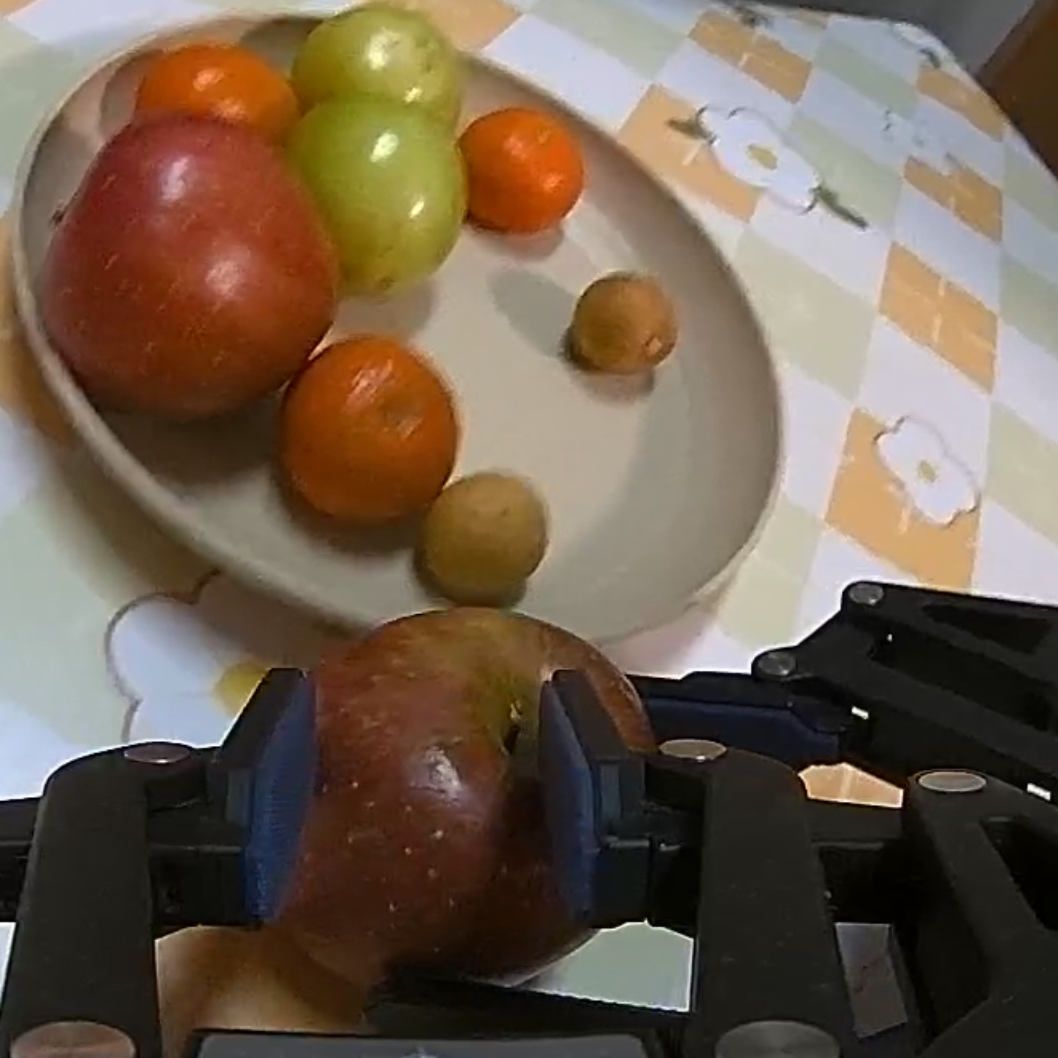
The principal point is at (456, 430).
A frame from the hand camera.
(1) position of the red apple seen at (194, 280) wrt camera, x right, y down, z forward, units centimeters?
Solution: [-4.2, -2.5, 21.6]
